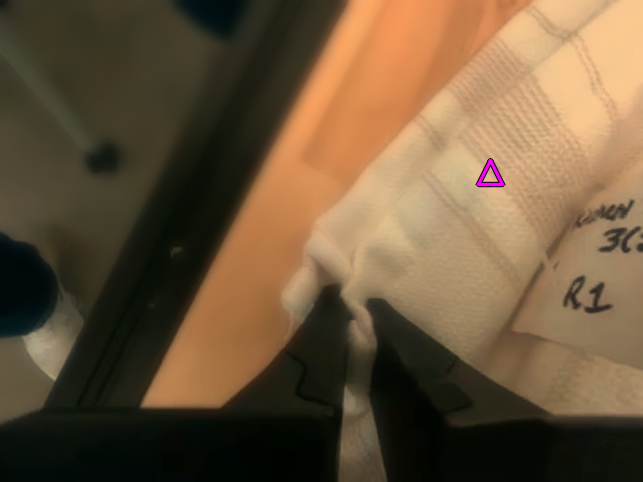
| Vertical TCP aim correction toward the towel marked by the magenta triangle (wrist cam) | Up. |
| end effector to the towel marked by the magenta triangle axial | 1.2 cm. |
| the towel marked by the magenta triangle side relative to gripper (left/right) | Right. |
